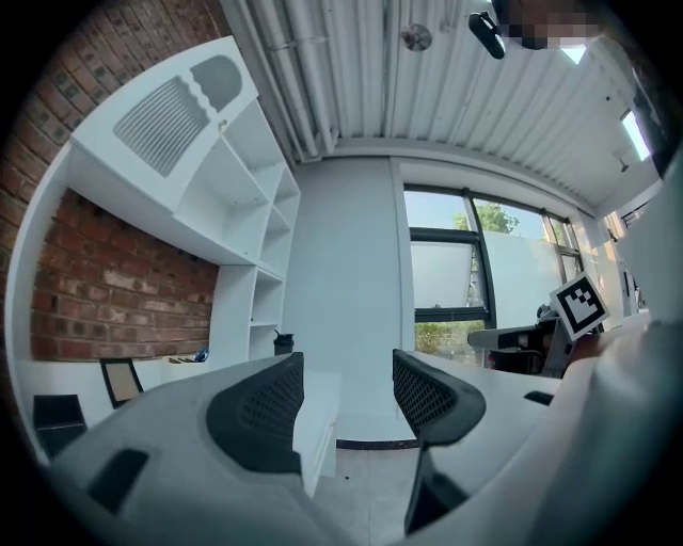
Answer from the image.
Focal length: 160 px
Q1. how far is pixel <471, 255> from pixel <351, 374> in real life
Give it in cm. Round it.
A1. 172 cm

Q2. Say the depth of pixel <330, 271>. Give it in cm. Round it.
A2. 124 cm

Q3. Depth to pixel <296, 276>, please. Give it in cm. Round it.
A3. 126 cm

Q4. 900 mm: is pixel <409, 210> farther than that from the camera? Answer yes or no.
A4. yes

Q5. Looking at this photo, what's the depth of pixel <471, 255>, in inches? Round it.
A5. 61 in

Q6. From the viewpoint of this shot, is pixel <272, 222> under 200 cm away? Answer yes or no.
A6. yes

